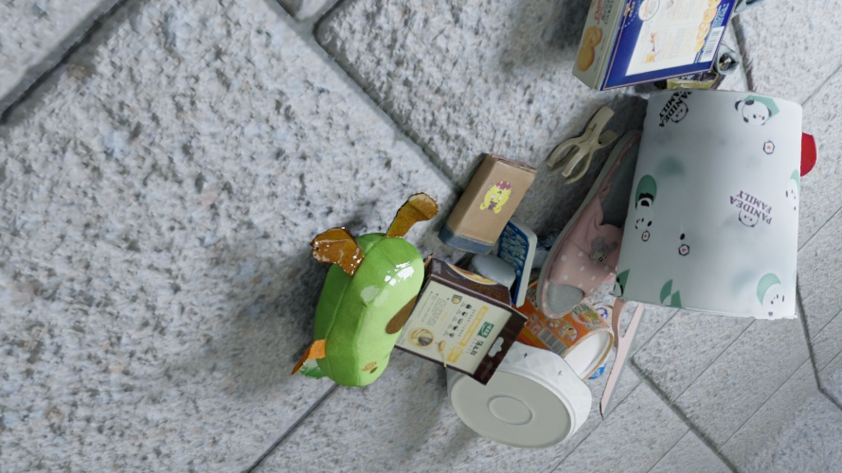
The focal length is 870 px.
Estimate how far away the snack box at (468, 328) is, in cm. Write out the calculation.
Opposite edges: (416, 299), (516, 340)
True size across the line of sight ≈ 12.7 cm
Size in the image = sqrt((516 - 416)^2 + (340 - 299)^2) = 108 px
Distance = focal length * true size / size in the image = 870 * 12.7 / 108 = 102.3 cm
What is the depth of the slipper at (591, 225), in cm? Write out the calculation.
Opposite edges: (639, 137), (537, 305)
True size across the line of sight ≈ 25.4 cm
Size in the image = sqrt((639 - 537)^2 + (305 - 137)^2) = 197 px
Distance = focal length * true size / size in the image = 870 * 25.4 / 197 = 112.2 cm
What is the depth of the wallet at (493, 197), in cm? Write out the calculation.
Opposite edges: (513, 159), (459, 249)
True size across the line of sight ≈ 11.9 cm
Size in the image = sqrt((513 - 459)^2 + (249 - 159)^2) = 105 px
Distance = focal length * true size / size in the image = 870 * 11.9 / 105 = 98.6 cm
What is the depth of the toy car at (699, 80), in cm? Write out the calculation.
Opposite edges: (659, 89), (730, 48)
True size across the line of sight ≈ 10.3 cm
Size in the image = sqrt((730 - 659)^2 + (89 - 48)^2) = 82 px
Distance = focal length * true size / size in the image = 870 * 10.3 / 82 = 109.3 cm
